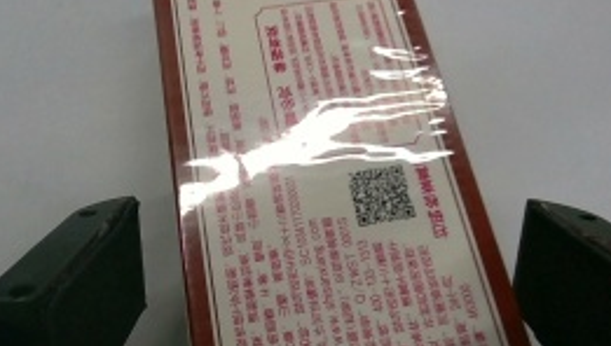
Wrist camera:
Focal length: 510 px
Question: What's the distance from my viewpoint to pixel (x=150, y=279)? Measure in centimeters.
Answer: 11.5 cm

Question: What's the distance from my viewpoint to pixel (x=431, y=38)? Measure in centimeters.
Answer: 14.5 cm

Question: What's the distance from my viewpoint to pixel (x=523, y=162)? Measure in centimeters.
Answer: 13.1 cm

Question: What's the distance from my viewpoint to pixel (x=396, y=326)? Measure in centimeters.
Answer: 8.9 cm

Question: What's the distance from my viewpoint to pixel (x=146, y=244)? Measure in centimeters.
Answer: 11.8 cm

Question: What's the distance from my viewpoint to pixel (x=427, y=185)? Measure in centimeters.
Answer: 10.1 cm

